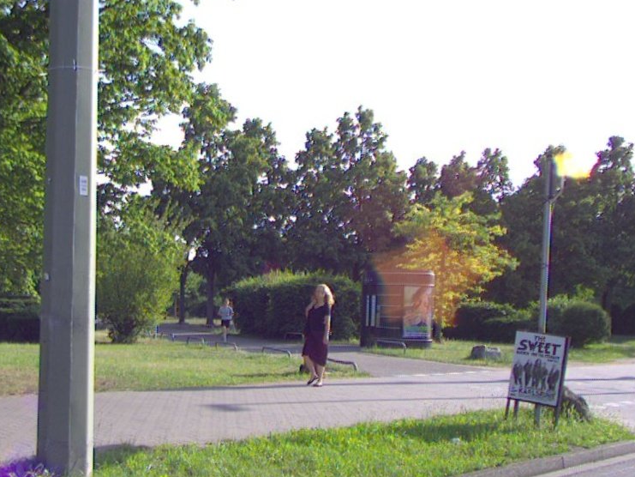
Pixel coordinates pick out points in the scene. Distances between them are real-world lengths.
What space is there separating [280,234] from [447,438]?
170ft

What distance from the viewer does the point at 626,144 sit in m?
63.3

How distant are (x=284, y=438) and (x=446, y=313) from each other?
40.4m

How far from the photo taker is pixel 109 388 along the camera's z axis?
40.6ft

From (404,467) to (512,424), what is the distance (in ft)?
11.9

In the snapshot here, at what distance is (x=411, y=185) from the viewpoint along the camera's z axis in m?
56.6

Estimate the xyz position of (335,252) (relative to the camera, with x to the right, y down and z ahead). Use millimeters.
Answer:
(926, 821, 51171)

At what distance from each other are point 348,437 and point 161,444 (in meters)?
2.10

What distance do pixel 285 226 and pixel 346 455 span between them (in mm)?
53205

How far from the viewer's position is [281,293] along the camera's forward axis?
34.8 m

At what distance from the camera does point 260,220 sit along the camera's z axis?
5100 cm

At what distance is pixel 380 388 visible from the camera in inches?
579

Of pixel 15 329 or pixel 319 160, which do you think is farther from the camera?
pixel 319 160

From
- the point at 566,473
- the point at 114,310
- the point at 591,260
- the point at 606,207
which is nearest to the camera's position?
the point at 566,473

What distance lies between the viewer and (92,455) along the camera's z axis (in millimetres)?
6858

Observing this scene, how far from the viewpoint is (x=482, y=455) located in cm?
865

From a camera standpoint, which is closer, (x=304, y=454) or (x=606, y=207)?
(x=304, y=454)

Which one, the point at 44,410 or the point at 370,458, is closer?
the point at 44,410

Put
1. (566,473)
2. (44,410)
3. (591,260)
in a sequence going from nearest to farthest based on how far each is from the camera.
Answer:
(44,410), (566,473), (591,260)

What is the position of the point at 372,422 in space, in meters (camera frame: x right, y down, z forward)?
(0.62, 2.04, 9.96)

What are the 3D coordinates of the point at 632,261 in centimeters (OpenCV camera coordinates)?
(1951, 159, 5924)

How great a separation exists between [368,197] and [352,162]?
8.28ft

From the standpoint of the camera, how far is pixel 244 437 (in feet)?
27.9
